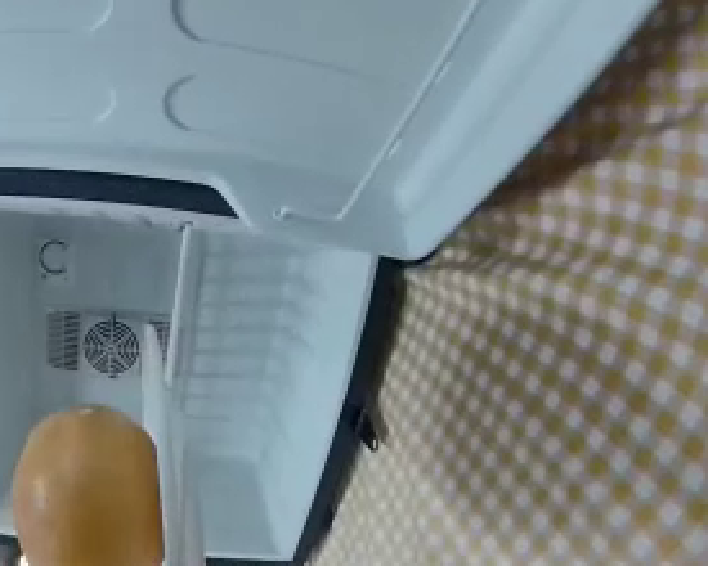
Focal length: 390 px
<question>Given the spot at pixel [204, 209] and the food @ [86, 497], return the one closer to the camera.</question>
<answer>the food @ [86, 497]</answer>
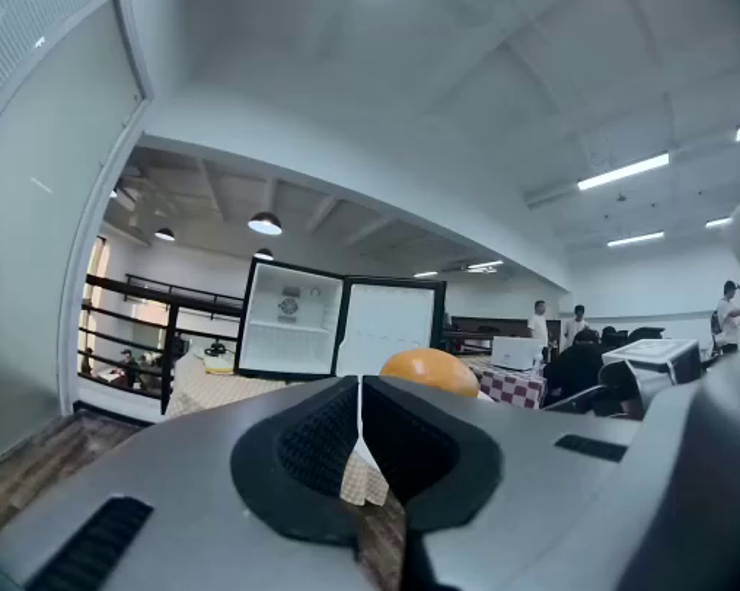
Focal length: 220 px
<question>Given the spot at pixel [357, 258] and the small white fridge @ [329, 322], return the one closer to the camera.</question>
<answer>the small white fridge @ [329, 322]</answer>
